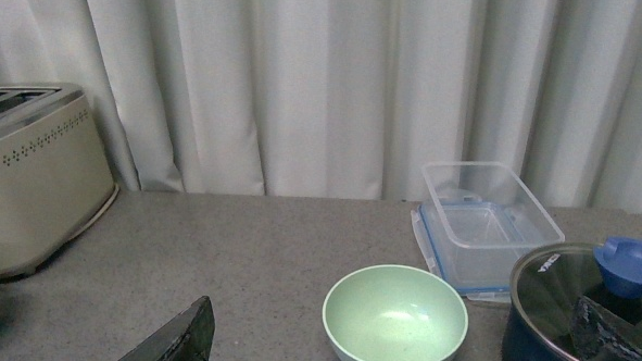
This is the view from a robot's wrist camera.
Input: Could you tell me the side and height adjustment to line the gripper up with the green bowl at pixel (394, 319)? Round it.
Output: 2 inches right and 10 inches down
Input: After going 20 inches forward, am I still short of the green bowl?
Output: no
